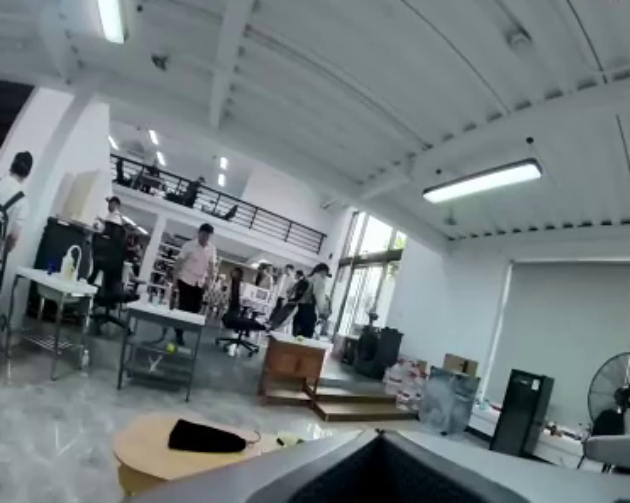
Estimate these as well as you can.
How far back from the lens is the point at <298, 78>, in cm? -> 214.6 cm.
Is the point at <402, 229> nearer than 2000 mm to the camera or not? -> No.
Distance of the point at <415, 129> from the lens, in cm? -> 221.6 cm.
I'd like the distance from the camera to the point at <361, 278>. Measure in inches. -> 251.4 in.
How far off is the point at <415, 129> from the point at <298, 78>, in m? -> 1.123 m.
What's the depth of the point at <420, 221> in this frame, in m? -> 3.933 m.
